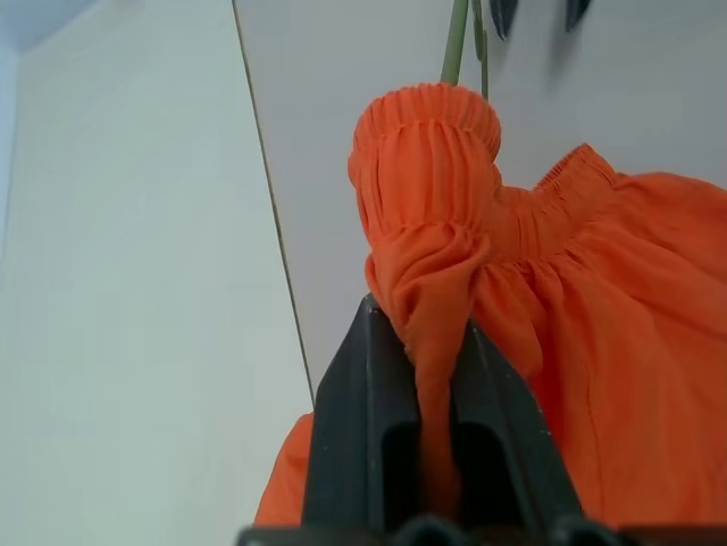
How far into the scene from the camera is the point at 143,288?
1.381 feet

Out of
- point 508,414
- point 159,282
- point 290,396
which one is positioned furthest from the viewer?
point 159,282

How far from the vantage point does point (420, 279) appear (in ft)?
0.23

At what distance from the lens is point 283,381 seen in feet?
1.09

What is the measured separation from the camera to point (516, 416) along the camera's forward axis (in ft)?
0.21

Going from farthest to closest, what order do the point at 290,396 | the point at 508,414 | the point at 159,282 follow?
the point at 159,282 > the point at 290,396 > the point at 508,414

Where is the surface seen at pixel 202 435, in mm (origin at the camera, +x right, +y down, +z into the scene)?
(-125, 126, 347)

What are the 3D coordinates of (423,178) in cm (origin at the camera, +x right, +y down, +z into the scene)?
(1.0, -1.6, 7.7)

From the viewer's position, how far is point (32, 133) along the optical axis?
23.45 inches

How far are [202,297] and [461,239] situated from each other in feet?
1.15

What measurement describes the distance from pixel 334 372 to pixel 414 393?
1.2 centimetres

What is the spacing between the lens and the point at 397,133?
0.08 meters

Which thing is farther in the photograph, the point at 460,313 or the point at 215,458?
the point at 215,458

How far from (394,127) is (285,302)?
28.1 cm

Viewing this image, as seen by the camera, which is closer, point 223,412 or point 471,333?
point 471,333

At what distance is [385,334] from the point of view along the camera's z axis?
0.230ft

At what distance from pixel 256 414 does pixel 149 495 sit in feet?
0.38

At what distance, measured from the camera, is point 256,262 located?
1.227 feet

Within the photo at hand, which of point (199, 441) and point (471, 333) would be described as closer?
point (471, 333)

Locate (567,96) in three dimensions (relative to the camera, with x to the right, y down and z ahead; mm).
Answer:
(137, -119, 297)

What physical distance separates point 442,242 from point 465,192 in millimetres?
12

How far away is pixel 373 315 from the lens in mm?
73

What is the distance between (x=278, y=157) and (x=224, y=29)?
0.665 feet
